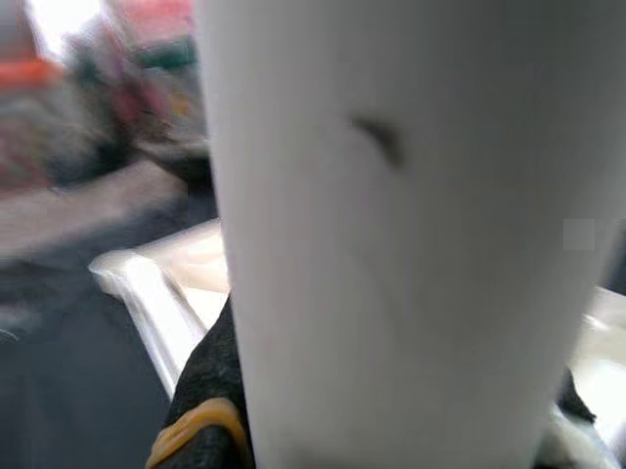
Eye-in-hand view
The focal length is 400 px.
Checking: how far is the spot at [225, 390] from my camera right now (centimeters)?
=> 6.7 cm
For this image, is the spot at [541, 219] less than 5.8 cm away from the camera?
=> yes
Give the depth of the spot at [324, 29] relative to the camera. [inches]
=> 1.6 in
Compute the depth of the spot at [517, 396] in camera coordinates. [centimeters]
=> 5.6 cm
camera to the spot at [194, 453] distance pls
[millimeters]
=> 59 mm
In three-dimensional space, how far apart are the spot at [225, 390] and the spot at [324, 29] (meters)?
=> 0.057 m
